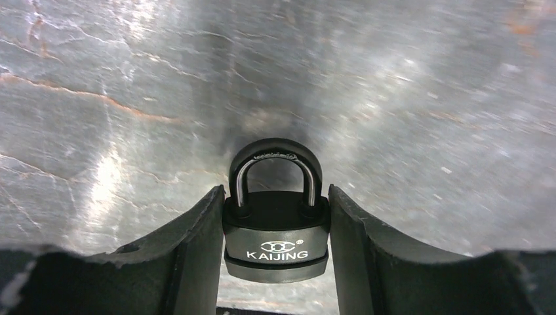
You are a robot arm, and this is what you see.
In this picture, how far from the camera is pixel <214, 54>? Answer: 0.121 m
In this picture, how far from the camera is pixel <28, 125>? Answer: 0.131 m
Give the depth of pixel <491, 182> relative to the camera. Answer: 0.200 m
